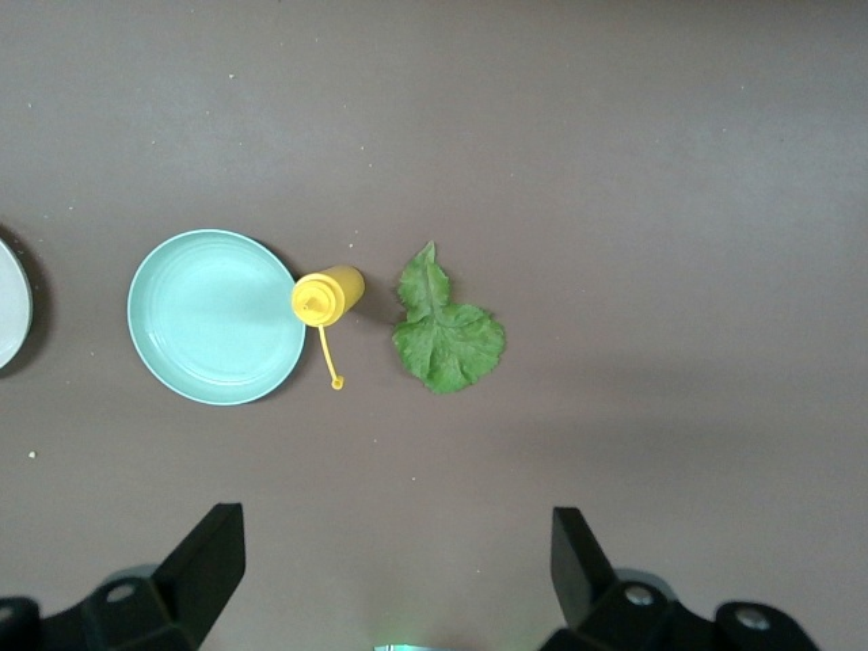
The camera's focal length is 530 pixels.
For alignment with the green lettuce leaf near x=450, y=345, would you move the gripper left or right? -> right
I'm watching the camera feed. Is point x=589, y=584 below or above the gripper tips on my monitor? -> below
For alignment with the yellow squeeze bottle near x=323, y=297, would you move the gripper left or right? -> left
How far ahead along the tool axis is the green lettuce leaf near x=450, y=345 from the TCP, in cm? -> about 43.9cm
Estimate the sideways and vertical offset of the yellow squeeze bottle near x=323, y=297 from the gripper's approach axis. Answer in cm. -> 8.3cm to the left, then 5.2cm up
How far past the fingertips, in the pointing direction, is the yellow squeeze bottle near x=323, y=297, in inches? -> about 11.5in
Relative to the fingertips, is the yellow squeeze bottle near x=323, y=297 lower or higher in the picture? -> higher
